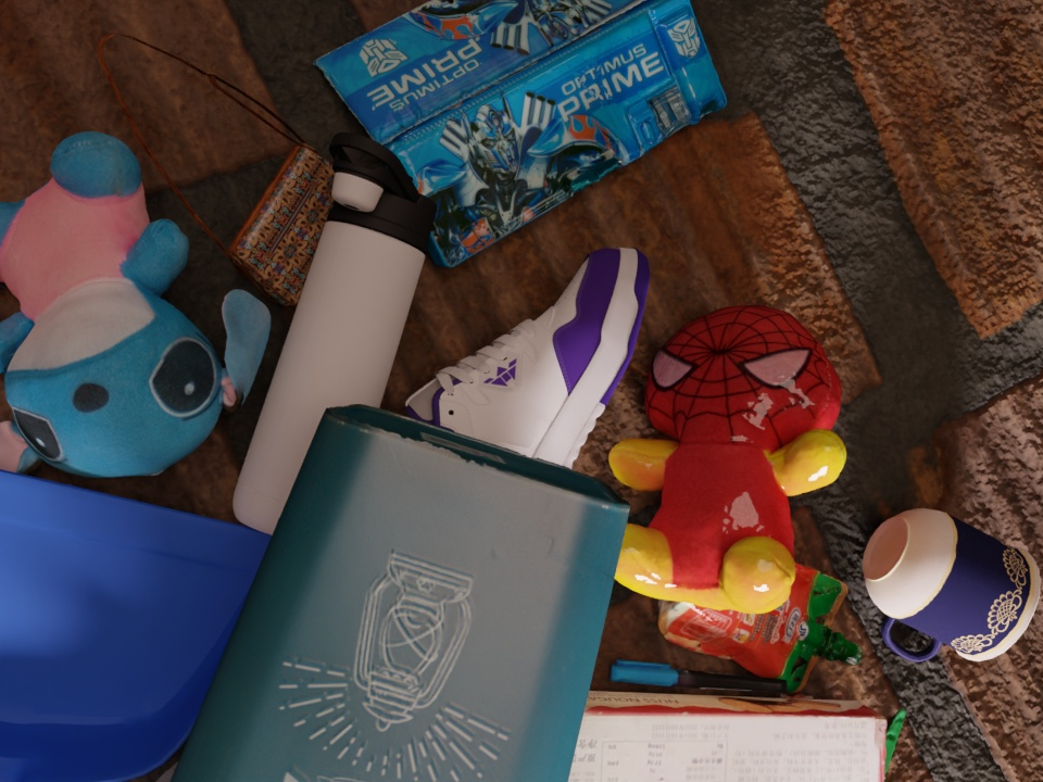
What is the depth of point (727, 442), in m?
0.59
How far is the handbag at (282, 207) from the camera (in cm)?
58.6
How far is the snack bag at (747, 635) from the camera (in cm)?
68.6
